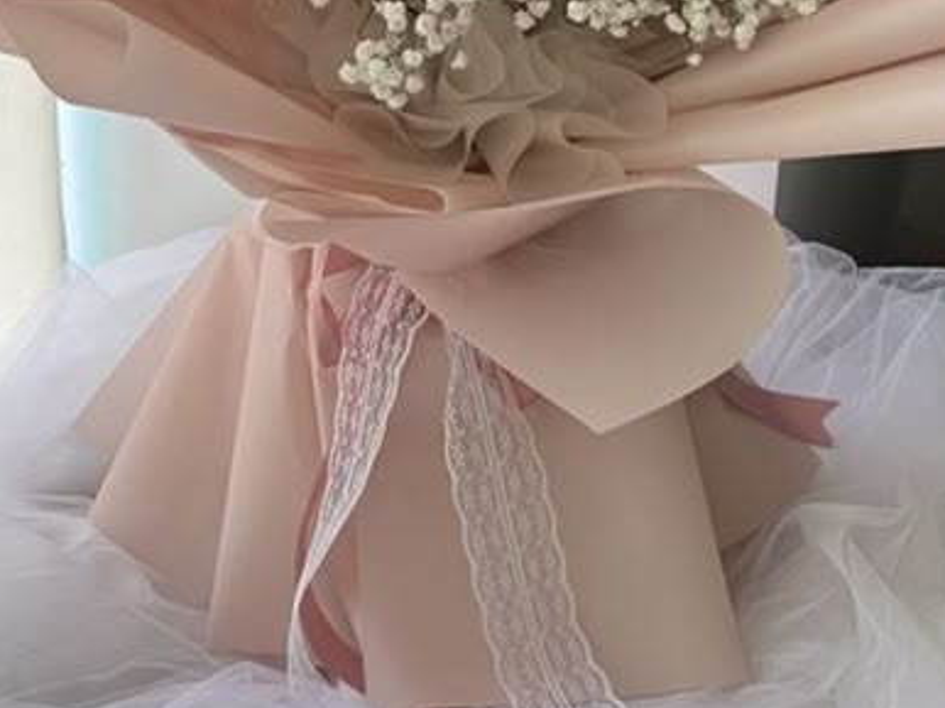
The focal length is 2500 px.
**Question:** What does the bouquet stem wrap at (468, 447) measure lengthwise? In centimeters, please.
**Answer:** 30.3

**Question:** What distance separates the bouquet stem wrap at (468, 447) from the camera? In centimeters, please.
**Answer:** 103.3

